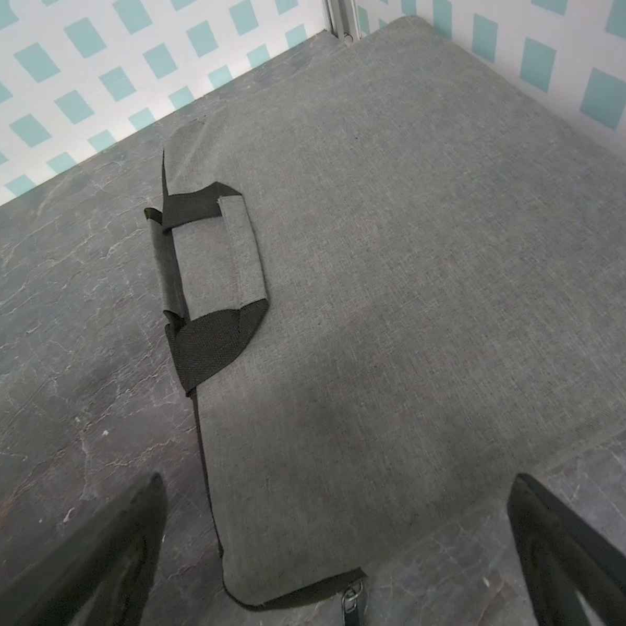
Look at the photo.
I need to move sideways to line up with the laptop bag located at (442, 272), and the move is 5.8 centimetres right.
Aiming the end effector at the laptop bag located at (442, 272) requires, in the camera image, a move up.
